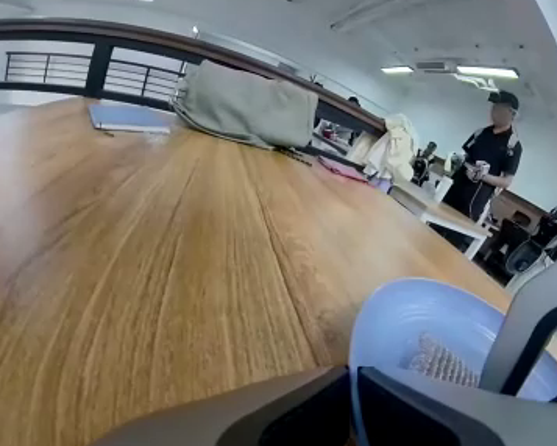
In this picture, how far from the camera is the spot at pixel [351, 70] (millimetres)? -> The z-distance from the camera to the spot at pixel [351, 70] is 4834 mm.
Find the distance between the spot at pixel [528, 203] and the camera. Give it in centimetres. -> From where the picture was taken, the spot at pixel [528, 203] is about 227.2 cm away.
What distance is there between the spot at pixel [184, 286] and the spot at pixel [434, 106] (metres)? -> In the real scene, the spot at pixel [184, 286] and the spot at pixel [434, 106] are separated by 5.780 m, point to point.
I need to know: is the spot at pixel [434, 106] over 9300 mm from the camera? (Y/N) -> N
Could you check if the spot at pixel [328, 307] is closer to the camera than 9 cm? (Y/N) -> N
